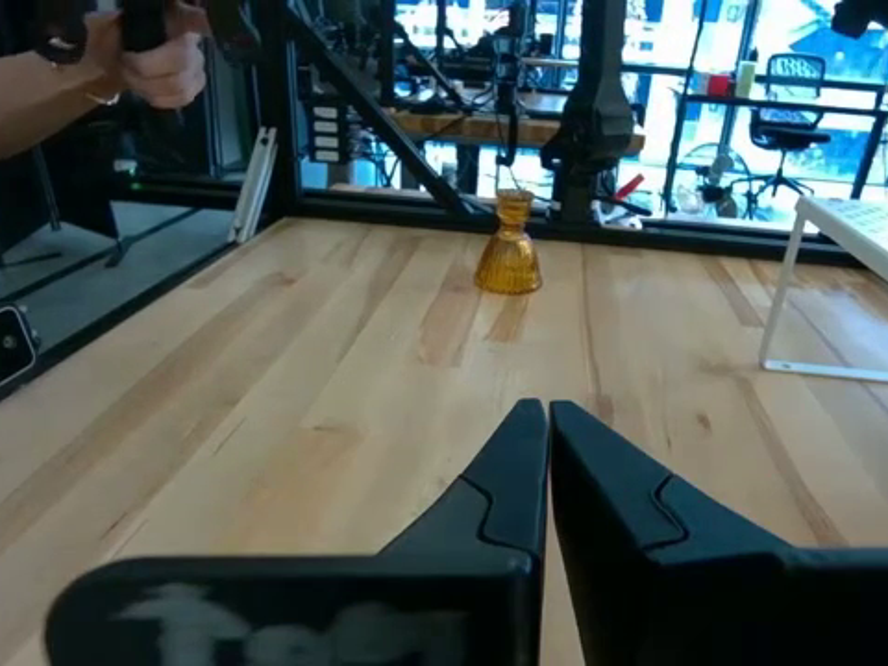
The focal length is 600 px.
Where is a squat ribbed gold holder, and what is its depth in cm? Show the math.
Position in the image: (507, 271)
Endpoints: (508, 191), (508, 293)
Size in pixels = 293 - 191 = 102 px
Real size ≈ 9.7 cm
Depth = focal length · real size / size in pixels = 600 · 9.7 / 102 = 57.1 cm
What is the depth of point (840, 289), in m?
0.652
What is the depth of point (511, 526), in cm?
6.3
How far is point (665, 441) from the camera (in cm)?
38.3
